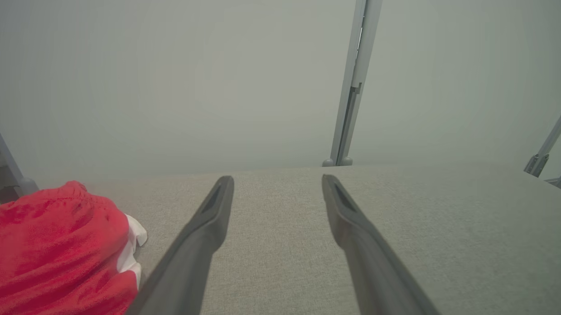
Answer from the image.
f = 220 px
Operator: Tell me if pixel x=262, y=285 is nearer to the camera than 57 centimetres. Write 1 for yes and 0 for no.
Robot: 1
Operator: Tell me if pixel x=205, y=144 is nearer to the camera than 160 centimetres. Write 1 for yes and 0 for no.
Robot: 1
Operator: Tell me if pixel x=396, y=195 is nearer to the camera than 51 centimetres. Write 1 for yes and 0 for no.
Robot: 1
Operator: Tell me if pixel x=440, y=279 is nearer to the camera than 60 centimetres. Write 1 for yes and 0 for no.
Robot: 1
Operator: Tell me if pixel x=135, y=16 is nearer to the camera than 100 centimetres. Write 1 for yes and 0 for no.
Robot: 1
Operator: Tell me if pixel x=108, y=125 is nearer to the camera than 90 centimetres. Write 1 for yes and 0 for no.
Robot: 1
